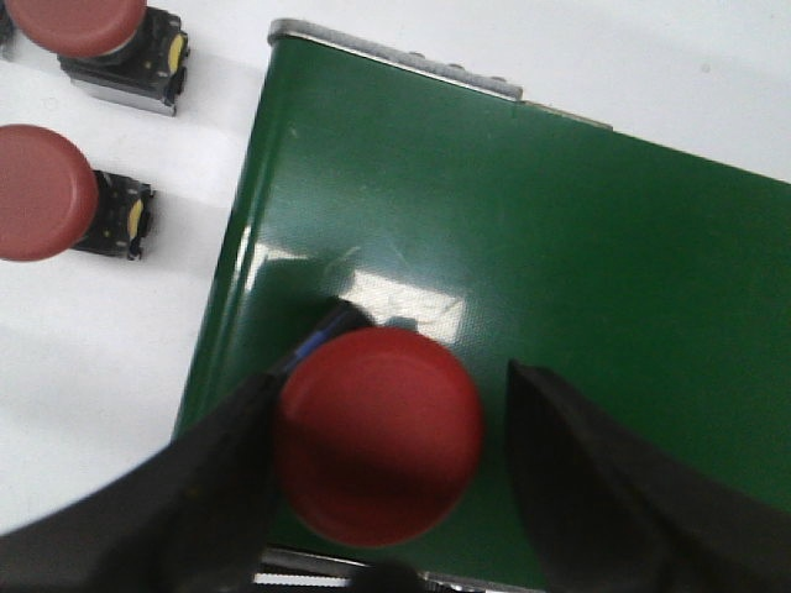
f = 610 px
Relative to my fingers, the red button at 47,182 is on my left.
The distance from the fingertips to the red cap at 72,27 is 14.8 cm.
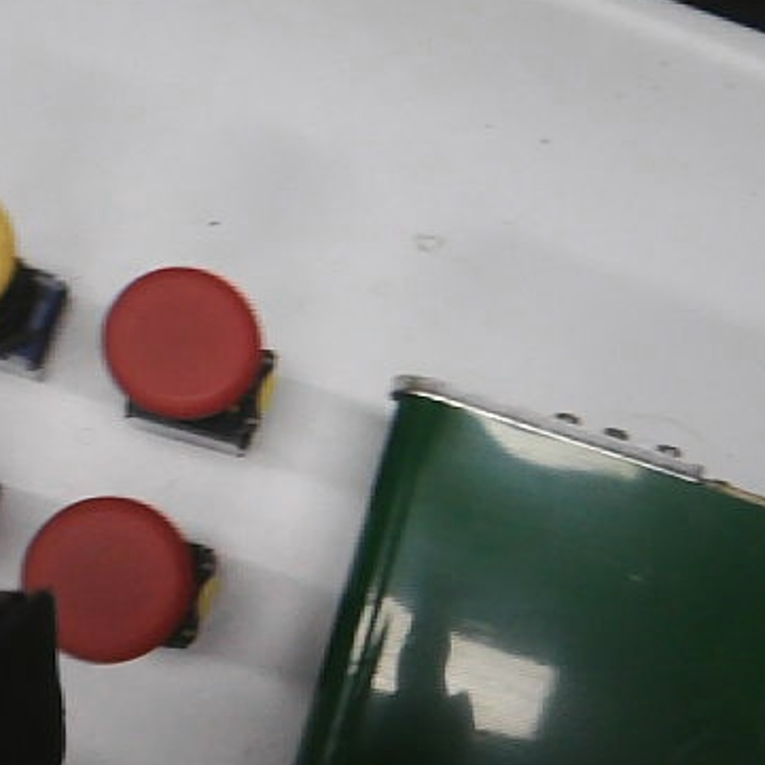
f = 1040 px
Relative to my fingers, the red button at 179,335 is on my left.
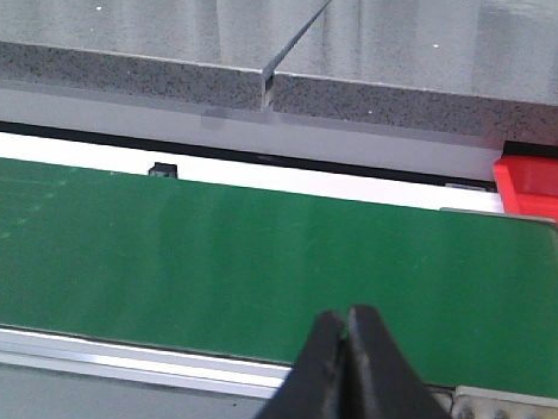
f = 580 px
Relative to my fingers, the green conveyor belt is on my left.
